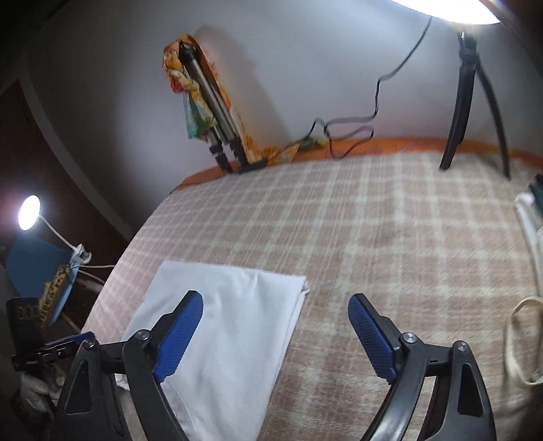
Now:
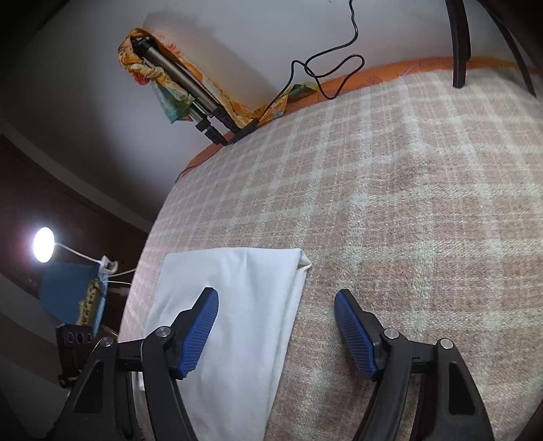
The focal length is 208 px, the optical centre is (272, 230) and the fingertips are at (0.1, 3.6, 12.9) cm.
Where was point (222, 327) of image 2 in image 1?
[229, 330]
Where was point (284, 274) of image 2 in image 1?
[291, 295]
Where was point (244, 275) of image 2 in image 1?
[254, 291]
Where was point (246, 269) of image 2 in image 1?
[257, 286]
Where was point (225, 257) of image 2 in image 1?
[236, 274]
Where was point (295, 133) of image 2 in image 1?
[302, 184]
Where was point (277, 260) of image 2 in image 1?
[286, 283]
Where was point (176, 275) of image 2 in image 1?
[175, 282]
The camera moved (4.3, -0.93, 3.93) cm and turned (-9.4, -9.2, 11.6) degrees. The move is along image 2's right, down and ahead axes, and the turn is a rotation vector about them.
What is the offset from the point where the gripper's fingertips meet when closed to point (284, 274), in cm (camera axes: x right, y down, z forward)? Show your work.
Match in image 1: (291, 295)
Lens distortion: small
Without the rotation = (291, 295) rotated by (9.4, 9.2, -11.6) degrees = (333, 252)
Shift in x = 333 - 284 = 49 px
Pixels from centre = 333 - 272 = 61 px
Depth = (focal length * move right - pixels from centre * move ahead) / shift = (208 * 4.3 - 61 * 3.93) / 49 = (894.4 - 239.73) / 49 = 654.67 / 49 = 13.4 cm
Right of the camera = (x - centre x) * depth / focal length = (284 - 272) * 13.4 / 208 = 0.8 cm
Down from the camera = (y - centre y) * depth / focal length = (274 - 230) * 13.4 / 208 = 2.8 cm
From the fingertips = (right, down, depth) - fingertips = (0.8, 2.8, 13.4) - (0.1, 3.6, 12.9) = (0.7, -0.8, 0.5) cm
Between the fingers? maybe
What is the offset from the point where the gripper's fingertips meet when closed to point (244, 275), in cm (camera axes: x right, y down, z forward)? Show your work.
Match in image 1: (254, 291)
Lens distortion: small
Without the rotation = (254, 291) rotated by (9.4, 9.2, -11.6) degrees = (296, 255)
Shift in x = 296 - 244 = 52 px
Pixels from centre = 296 - 272 = 24 px
Depth = (focal length * move right - pixels from centre * move ahead) / shift = (208 * 4.3 - 24 * 3.93) / 52 = (894.4 - 94.32) / 52 = 800.08 / 52 = 15.4 cm
Right of the camera = (x - centre x) * depth / focal length = (244 - 272) * 15.4 / 208 = -2.1 cm
Down from the camera = (y - centre y) * depth / focal length = (275 - 230) * 15.4 / 208 = 3.3 cm
From the fingertips = (right, down, depth) - fingertips = (-2.1, 3.3, 15.4) - (0.1, 3.6, 12.9) = (-2.2, -0.3, 2.5) cm
Between the fingers? no
